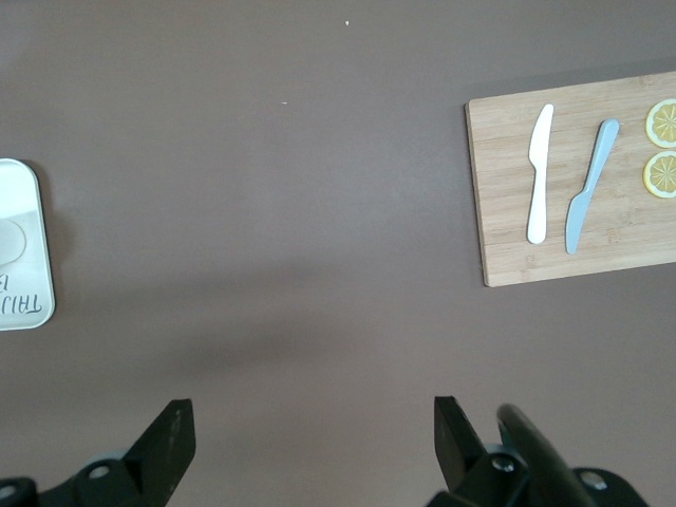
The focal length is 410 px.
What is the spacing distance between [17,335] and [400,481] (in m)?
0.557

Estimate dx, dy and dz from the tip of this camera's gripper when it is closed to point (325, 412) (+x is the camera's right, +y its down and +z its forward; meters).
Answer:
(-0.009, 0.153, 0.389)

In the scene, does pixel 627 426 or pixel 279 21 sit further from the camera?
pixel 627 426

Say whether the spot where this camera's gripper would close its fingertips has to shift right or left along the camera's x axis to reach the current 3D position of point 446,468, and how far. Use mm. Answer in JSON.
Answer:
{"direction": "right", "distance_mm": 44}

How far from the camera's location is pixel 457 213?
53.1 cm

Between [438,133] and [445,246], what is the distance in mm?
146

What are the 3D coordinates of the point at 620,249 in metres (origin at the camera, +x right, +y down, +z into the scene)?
(0.362, -0.007, 0.524)

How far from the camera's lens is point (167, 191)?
52.8cm

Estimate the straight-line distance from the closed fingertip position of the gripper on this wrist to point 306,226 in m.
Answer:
0.382

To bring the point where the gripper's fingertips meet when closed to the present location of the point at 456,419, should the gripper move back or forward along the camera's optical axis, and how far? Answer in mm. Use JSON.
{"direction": "back", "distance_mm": 36}

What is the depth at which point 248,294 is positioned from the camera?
53.9cm

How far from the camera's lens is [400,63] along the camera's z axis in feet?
1.691

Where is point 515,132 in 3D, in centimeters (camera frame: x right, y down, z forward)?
(22.0, -15.4, 50.9)

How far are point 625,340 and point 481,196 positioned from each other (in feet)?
0.923

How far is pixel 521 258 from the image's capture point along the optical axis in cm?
52.4

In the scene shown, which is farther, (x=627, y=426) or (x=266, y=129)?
(x=627, y=426)

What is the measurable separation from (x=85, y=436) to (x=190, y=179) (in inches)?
15.07

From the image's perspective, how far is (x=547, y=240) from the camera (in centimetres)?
52.1

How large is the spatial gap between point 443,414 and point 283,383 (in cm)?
44.6

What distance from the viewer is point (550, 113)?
506 millimetres

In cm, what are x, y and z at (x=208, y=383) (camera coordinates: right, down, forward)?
(-17.8, 17.4, 55.0)

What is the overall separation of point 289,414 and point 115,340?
0.254 meters

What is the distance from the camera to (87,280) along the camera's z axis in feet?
1.764

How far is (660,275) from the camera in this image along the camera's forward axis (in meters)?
0.538
